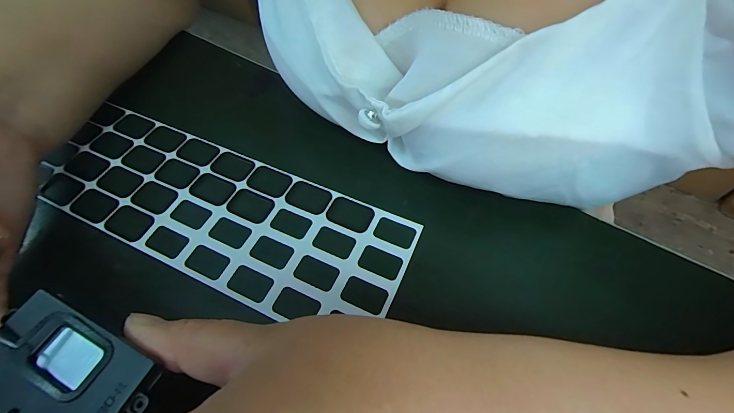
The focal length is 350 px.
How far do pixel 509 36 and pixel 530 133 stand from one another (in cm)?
3.7

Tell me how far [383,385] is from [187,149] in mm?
195

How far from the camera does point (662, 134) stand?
128 mm

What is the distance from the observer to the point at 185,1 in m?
0.275

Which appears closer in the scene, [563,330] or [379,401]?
[379,401]

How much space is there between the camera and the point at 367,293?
0.551ft

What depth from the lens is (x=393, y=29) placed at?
0.162 metres

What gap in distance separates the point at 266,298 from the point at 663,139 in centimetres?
17.6

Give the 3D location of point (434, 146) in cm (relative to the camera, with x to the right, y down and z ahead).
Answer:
(3.1, -2.8, 16.2)

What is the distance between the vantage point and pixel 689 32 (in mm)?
108

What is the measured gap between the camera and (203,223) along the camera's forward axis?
188 mm

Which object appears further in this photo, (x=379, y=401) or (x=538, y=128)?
(x=538, y=128)

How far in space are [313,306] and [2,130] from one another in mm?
166

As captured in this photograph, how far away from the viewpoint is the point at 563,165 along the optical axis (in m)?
0.146

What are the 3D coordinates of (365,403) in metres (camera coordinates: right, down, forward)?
(0.000, 0.046, 0.081)

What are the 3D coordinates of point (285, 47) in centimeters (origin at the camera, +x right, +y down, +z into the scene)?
(-4.2, -8.2, 18.0)

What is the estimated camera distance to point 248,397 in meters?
0.077

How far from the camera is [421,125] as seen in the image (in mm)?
156

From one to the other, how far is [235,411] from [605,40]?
5.87 inches

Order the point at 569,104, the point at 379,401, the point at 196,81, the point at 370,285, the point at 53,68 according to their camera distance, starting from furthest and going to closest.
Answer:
the point at 196,81 → the point at 53,68 → the point at 370,285 → the point at 569,104 → the point at 379,401

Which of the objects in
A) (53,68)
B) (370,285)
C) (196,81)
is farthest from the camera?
(196,81)

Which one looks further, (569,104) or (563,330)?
(563,330)

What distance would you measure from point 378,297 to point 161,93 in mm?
216
